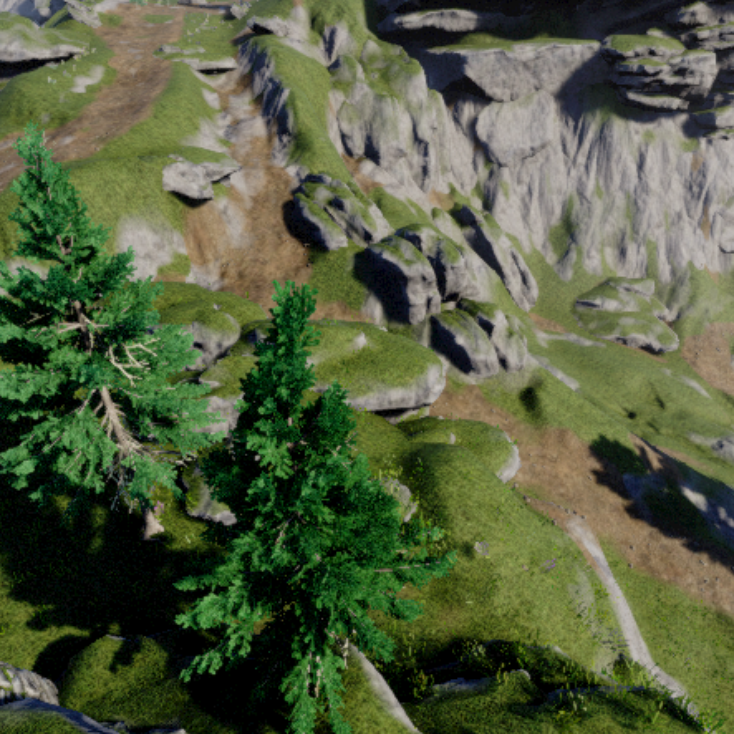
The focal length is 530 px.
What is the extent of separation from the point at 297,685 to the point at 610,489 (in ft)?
90.9

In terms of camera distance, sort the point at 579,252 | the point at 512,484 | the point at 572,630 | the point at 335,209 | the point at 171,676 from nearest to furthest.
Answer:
the point at 171,676 < the point at 572,630 < the point at 512,484 < the point at 335,209 < the point at 579,252

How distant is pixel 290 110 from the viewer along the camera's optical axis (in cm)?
4709

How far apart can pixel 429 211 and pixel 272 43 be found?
2361 cm

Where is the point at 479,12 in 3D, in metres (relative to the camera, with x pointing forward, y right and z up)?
(60.54, 13.41, 42.01)

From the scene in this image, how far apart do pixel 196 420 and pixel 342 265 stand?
23937 mm

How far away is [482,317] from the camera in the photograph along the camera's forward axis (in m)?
36.1

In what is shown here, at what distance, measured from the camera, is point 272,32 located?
57272 mm

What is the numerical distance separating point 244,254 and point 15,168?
55.0 ft

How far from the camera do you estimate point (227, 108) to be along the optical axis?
5034cm

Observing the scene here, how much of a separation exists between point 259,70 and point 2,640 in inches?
2110

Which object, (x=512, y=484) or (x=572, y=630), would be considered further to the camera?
(x=512, y=484)

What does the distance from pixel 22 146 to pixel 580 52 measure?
213 ft

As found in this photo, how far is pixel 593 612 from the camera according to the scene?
61.1ft

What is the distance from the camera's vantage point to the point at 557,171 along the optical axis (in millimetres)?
63644

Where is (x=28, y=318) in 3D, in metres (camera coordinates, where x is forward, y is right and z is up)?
(14.15, -8.80, 1.29)

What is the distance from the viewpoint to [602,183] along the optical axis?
6337cm

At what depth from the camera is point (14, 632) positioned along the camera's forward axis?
50.0ft

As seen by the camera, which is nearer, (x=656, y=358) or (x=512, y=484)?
(x=512, y=484)

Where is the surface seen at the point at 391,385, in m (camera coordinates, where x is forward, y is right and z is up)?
(24.73, 1.21, -0.80)

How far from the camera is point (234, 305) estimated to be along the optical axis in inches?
1134

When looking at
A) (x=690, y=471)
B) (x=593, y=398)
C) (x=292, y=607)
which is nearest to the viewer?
(x=292, y=607)

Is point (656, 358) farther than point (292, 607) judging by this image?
Yes
